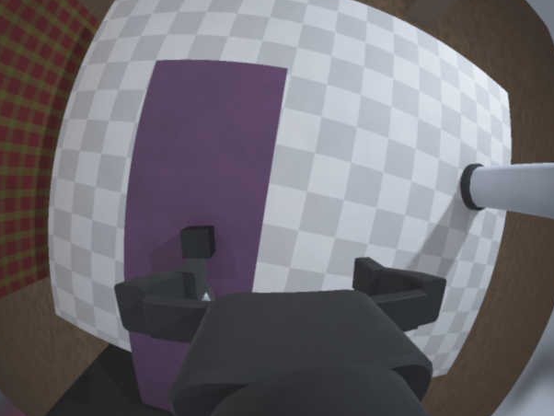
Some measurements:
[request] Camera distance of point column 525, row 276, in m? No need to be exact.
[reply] 1.21 m
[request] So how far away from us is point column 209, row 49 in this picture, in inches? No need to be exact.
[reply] 12 in
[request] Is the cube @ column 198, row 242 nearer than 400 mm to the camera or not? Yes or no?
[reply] yes
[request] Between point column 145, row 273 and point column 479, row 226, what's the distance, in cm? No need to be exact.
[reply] 62 cm
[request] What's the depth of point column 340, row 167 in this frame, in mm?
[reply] 321 mm
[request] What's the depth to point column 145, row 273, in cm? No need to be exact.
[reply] 31 cm
